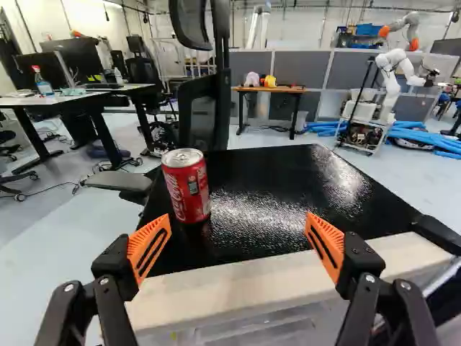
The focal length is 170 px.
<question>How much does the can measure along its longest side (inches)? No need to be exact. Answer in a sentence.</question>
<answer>That's around 4 inches.</answer>
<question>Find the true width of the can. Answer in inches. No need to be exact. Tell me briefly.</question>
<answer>About 2 inches.</answer>
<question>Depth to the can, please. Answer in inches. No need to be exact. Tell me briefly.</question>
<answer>Roughly 9 inches.</answer>
